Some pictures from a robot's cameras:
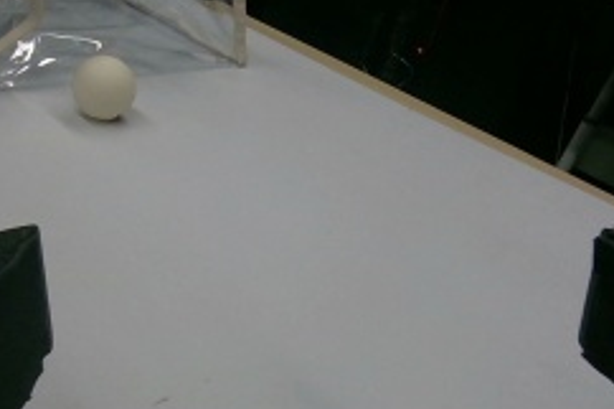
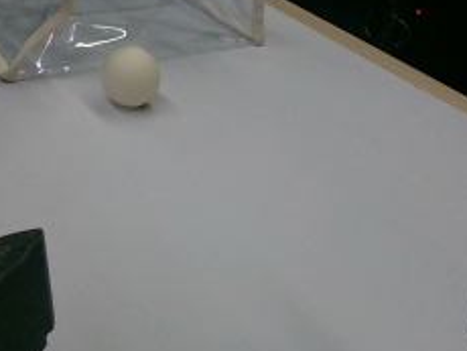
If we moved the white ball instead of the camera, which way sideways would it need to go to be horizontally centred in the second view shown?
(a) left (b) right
(b) right
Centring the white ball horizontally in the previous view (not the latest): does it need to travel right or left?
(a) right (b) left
(a) right
